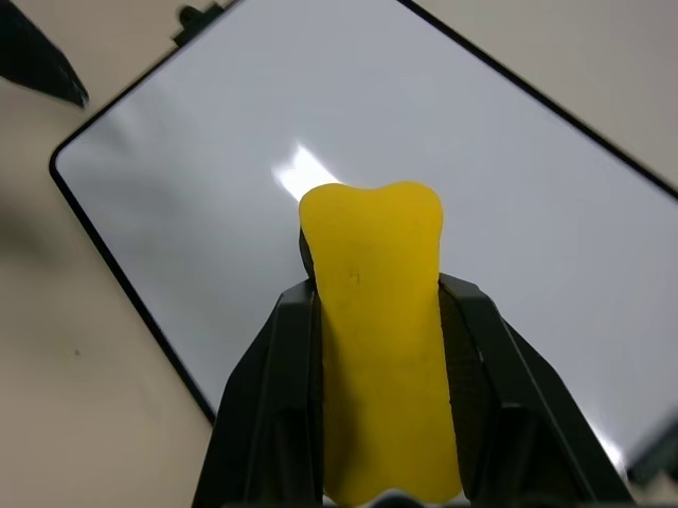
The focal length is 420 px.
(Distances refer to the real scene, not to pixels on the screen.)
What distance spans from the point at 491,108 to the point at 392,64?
0.05m

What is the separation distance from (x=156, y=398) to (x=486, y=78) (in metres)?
0.20

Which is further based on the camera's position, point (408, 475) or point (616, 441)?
point (616, 441)

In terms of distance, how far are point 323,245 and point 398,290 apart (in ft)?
0.06

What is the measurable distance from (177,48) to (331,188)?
0.18 meters

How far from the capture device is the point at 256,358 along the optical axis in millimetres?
73

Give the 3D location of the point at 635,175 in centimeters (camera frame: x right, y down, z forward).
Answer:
(12.4, -3.2, 17.0)

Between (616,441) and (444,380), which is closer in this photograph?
(444,380)

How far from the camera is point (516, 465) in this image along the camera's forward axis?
0.07m

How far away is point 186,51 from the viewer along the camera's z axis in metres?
0.22

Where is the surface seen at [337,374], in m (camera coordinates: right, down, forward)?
(0.001, 0.025, 0.087)

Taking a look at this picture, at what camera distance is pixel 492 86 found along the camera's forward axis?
190mm

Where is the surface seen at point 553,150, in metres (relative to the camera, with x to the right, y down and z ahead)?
(0.094, -0.044, 0.177)

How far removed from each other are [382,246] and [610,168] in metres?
0.13

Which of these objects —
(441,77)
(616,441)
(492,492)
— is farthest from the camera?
(441,77)

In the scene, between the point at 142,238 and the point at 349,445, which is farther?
the point at 142,238

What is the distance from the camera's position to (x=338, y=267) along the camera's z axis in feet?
0.30

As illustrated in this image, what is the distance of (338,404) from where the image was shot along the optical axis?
0.09 m

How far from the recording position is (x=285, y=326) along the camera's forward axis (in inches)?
3.08

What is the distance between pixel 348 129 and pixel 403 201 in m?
0.11

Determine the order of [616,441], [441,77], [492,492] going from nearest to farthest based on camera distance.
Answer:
1. [492,492]
2. [616,441]
3. [441,77]

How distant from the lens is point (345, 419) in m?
0.09

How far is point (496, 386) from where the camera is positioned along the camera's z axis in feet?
0.21
